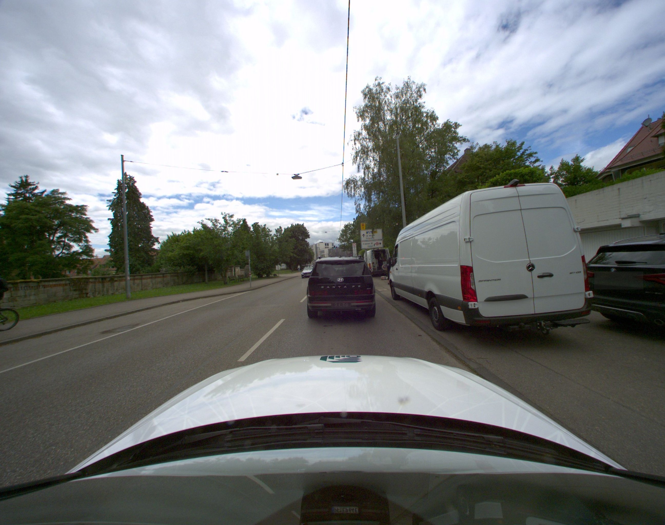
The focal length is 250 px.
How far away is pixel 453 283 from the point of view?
14.2 feet

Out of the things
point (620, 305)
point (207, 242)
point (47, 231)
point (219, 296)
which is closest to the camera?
point (620, 305)

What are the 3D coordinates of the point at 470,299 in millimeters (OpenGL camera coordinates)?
(2123, -611, -3975)

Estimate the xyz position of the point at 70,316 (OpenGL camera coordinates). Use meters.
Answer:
(-10.44, -2.13, -9.75)

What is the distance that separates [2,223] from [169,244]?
75.5 feet

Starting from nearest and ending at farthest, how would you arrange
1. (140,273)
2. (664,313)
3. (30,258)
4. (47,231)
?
(664,313) < (140,273) < (30,258) < (47,231)

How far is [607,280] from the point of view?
439 cm

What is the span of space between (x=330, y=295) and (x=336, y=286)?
0.29 meters

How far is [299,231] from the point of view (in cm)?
5927

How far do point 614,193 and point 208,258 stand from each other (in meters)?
25.4

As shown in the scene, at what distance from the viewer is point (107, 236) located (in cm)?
4331

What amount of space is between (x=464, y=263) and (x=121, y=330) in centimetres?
936

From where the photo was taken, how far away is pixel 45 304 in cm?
1286

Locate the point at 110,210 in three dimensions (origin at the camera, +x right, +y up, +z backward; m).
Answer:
(-39.41, 8.70, -43.30)

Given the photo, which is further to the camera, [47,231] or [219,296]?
[47,231]

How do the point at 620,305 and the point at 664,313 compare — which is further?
the point at 620,305

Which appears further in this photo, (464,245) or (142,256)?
(142,256)

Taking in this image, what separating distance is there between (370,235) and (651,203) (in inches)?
662

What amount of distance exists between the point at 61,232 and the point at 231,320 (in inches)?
2159

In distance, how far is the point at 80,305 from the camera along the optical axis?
12.4 metres

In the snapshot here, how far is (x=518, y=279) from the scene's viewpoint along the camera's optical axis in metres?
3.89

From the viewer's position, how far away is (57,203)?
36.9 meters

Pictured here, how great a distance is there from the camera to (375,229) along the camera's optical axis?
25.2m
